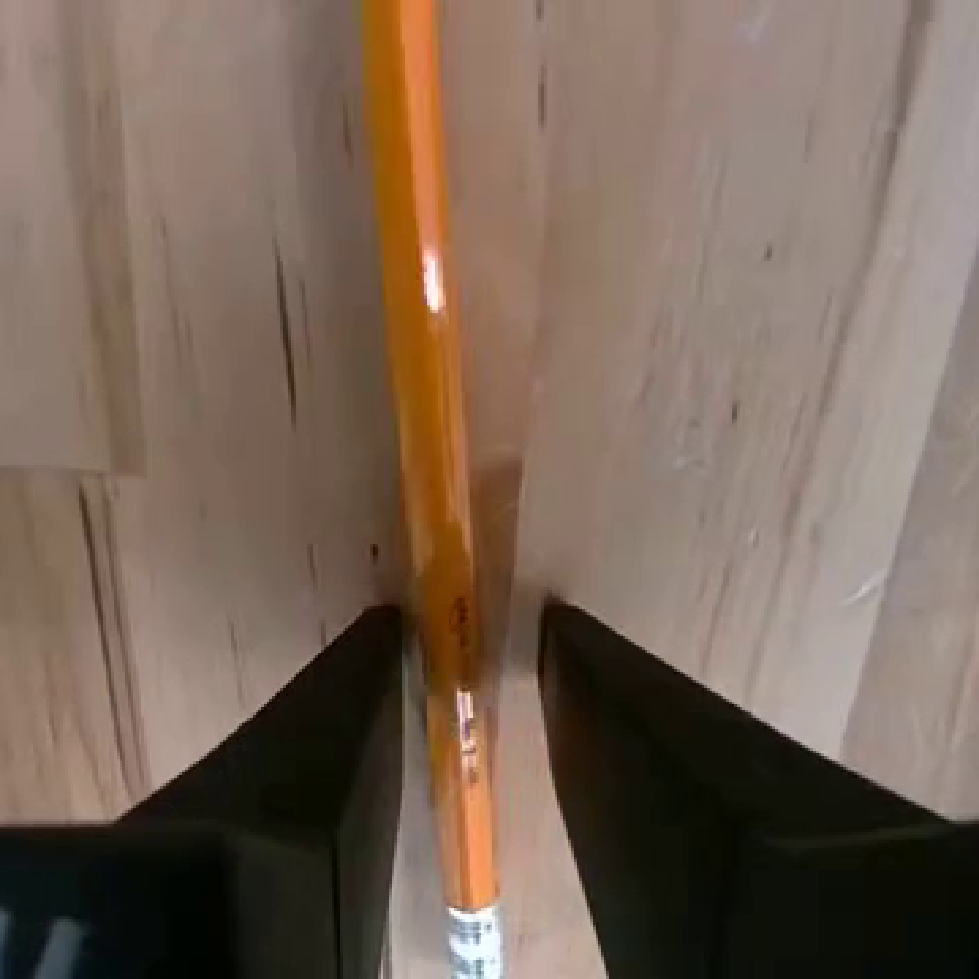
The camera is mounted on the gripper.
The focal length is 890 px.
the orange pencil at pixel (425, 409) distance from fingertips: 3 centimeters
